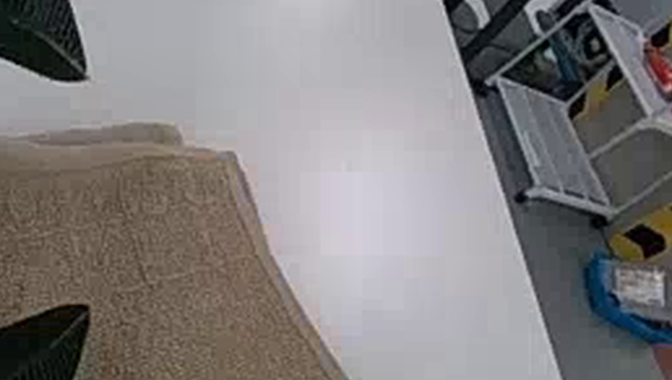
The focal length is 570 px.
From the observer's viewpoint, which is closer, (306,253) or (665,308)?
(306,253)

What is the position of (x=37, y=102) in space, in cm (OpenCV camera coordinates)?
(-16.5, -4.8, 30.0)

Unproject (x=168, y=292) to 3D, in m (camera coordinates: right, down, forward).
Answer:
(-0.082, 0.050, 0.271)

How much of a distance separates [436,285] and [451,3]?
2.293 metres

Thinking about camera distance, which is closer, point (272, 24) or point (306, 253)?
point (306, 253)

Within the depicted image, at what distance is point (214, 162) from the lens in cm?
32.4

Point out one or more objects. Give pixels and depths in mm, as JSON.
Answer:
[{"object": "towel", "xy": [168, 298], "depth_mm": 270}]

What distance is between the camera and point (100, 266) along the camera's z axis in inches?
10.21

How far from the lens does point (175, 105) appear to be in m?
0.347

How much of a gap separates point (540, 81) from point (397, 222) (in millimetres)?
2370

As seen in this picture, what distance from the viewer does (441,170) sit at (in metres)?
0.447

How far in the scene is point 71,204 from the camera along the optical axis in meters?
0.264

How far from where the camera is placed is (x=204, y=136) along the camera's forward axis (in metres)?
0.344

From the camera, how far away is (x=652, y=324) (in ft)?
6.080

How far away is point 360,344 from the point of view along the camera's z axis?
317 mm

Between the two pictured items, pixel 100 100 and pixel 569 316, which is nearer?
pixel 100 100

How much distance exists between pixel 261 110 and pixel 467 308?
19.0 centimetres

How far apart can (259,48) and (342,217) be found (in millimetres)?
149
